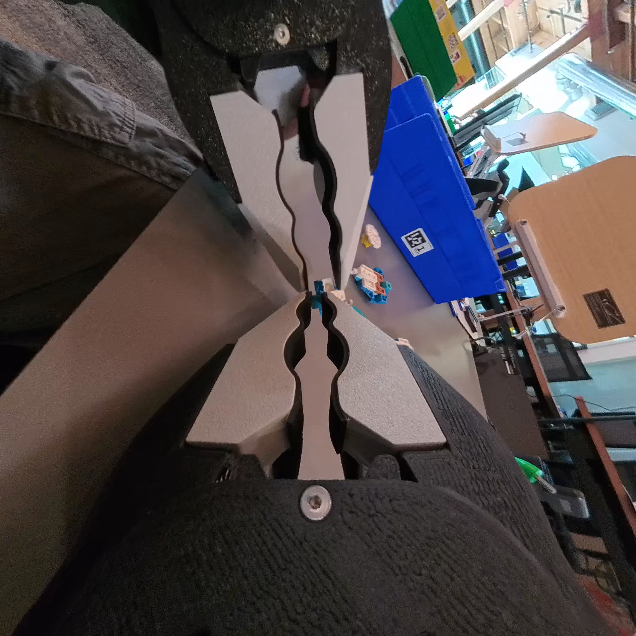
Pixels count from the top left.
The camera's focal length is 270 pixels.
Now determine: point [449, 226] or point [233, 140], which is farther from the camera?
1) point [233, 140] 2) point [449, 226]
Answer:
2)
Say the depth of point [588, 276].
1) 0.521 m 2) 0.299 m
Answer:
1)
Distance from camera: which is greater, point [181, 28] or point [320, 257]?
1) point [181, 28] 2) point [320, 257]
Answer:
2)
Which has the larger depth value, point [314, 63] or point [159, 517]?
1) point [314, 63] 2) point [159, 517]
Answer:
1)
